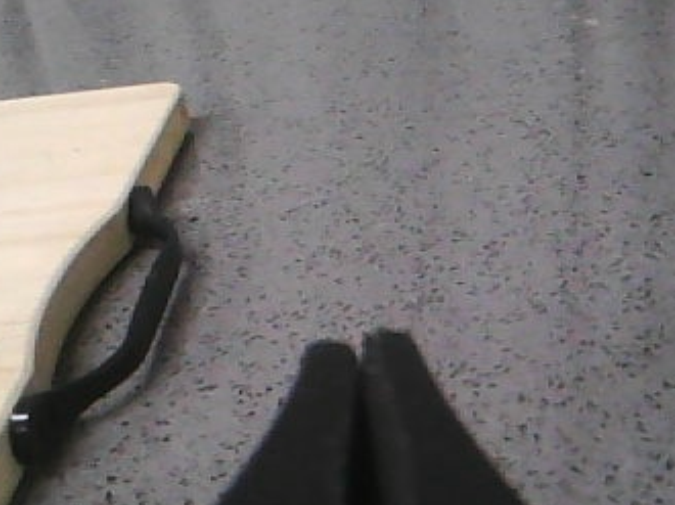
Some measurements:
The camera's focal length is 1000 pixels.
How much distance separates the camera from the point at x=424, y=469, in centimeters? Around 8.7 centimeters.
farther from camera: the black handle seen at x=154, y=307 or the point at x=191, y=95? Probably the point at x=191, y=95.
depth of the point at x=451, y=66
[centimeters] Around 41.1 centimeters.
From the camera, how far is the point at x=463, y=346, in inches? About 10.0 inches from the camera.
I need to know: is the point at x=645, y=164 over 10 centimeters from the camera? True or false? true
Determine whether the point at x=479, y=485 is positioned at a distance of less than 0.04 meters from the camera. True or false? false
